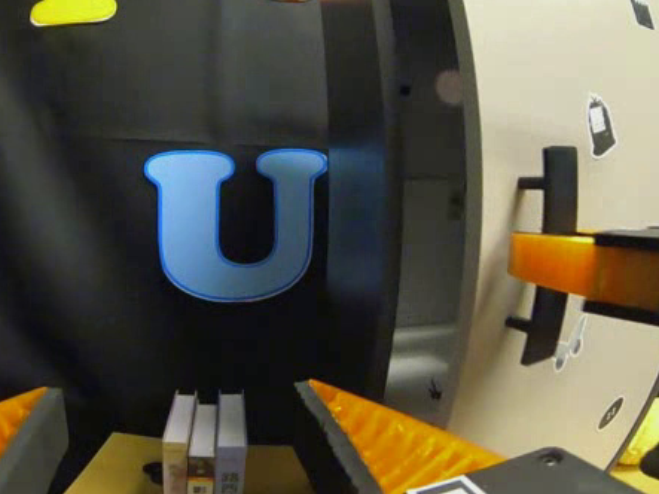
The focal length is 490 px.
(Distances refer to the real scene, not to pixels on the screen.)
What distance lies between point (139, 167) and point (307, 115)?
319mm

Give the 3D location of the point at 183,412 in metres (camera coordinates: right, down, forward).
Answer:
(-0.172, 0.255, 0.578)

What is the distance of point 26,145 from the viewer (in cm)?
70.3

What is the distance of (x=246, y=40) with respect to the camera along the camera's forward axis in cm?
77.6

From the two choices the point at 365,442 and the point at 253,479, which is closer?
the point at 365,442

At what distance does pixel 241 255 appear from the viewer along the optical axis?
828 mm

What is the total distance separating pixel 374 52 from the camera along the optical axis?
14.76 inches

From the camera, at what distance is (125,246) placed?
0.78m

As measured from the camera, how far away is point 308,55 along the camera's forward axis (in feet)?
2.64

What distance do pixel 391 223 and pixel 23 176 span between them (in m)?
0.69

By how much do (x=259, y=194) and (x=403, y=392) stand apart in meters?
0.47

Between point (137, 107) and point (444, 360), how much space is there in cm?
67.3

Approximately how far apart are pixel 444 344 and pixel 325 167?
40.1 cm

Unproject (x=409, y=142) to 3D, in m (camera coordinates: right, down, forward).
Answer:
(0.121, -0.164, 0.670)

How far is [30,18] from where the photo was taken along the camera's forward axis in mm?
667

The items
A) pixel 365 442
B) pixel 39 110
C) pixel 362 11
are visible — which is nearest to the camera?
pixel 365 442

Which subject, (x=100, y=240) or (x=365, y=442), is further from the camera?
(x=100, y=240)

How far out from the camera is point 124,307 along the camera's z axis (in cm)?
79.8

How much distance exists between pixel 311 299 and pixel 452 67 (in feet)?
1.66

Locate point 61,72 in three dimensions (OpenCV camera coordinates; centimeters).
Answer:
(-47.2, -35.5, 69.9)

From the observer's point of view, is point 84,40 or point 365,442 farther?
point 84,40

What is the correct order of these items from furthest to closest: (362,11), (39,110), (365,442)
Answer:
(39,110)
(362,11)
(365,442)

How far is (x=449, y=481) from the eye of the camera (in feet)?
0.32
